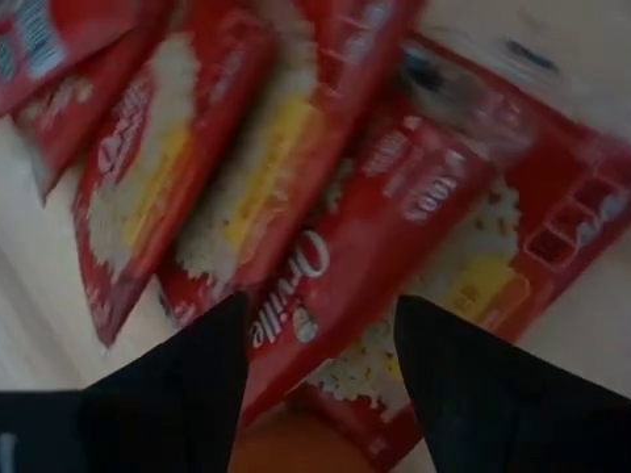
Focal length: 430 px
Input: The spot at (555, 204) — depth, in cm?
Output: 13.6
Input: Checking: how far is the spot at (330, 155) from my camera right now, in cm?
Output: 15.6
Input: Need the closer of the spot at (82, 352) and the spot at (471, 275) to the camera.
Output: spot at (471, 275)
